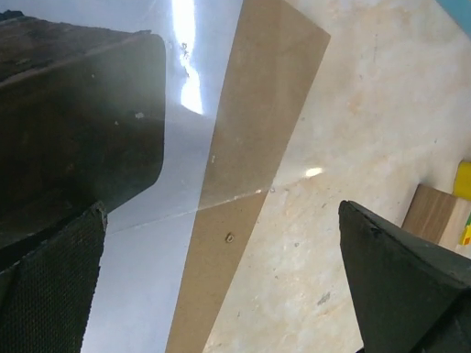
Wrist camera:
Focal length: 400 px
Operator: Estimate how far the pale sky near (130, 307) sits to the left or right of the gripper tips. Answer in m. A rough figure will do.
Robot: left: 0.04
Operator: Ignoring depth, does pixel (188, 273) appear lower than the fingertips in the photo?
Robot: yes
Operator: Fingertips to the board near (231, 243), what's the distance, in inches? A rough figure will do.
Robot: 2
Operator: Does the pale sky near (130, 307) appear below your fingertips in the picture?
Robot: yes
